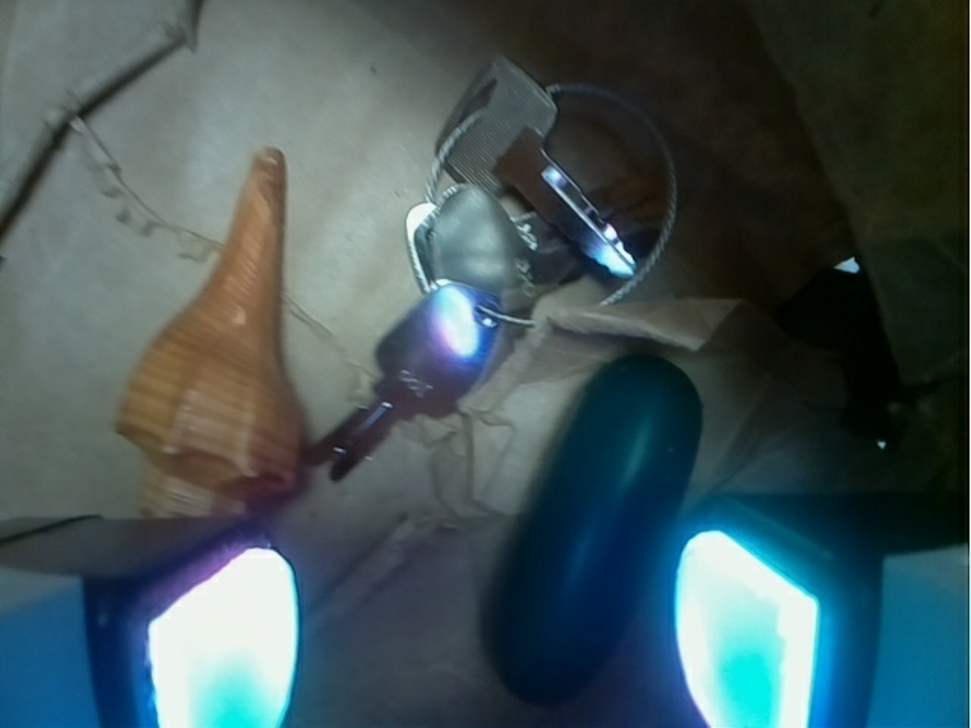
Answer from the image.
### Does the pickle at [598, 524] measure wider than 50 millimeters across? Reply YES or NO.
NO

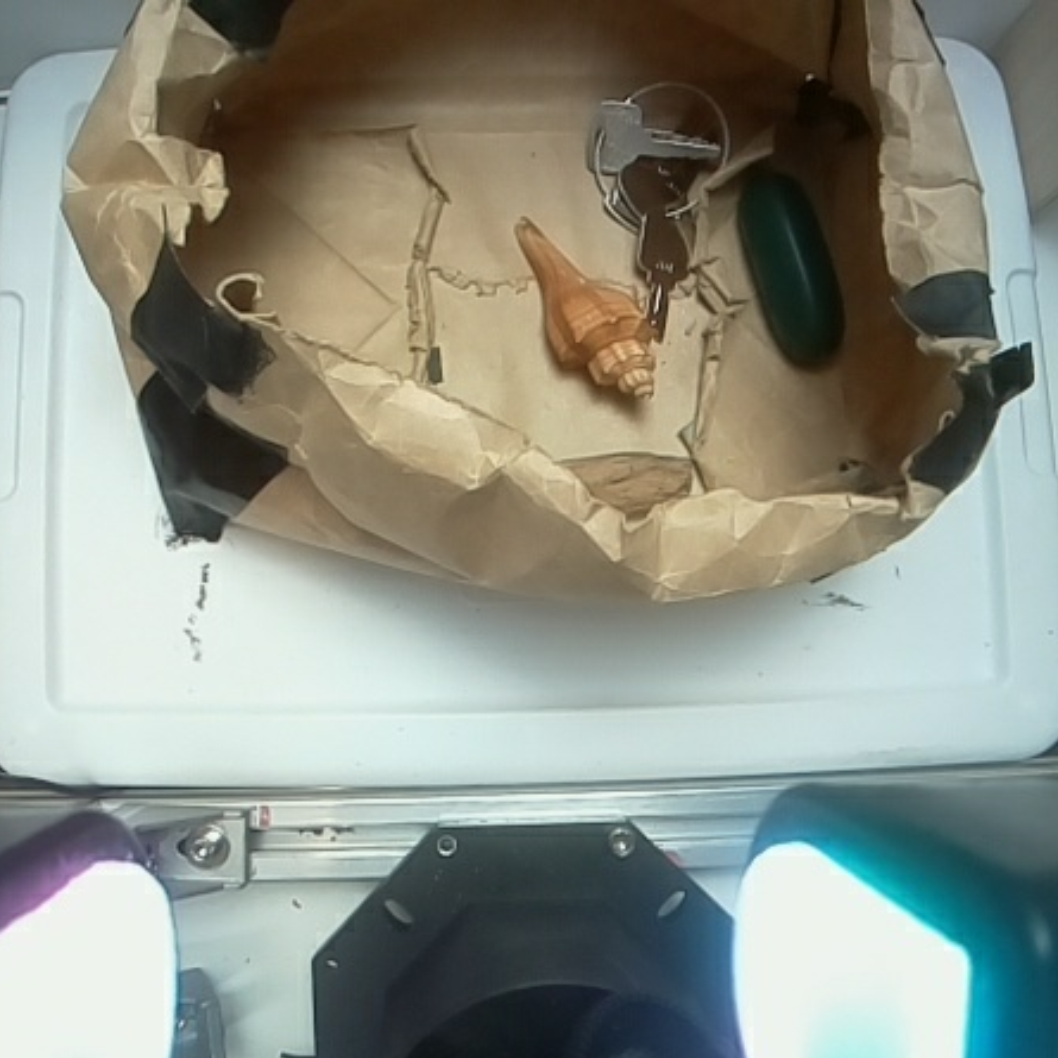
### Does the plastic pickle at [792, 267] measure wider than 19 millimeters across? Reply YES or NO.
YES

